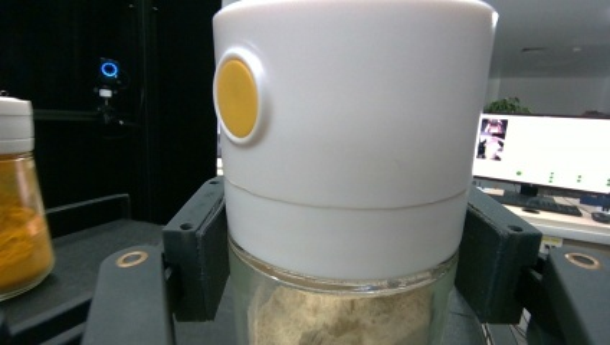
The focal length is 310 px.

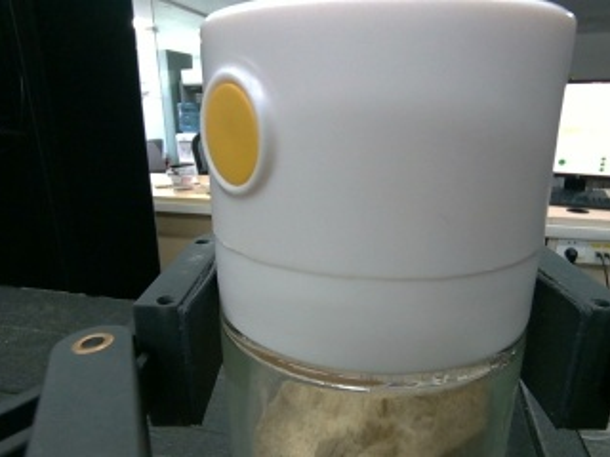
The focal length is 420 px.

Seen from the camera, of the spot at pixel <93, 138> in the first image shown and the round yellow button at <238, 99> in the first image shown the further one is the spot at pixel <93, 138> in the first image shown.
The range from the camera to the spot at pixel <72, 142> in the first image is 1.2 m.
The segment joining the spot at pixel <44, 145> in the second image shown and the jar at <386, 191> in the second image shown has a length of 1.4 m.
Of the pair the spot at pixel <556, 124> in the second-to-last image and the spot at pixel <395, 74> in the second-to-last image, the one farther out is the spot at pixel <556, 124> in the second-to-last image.
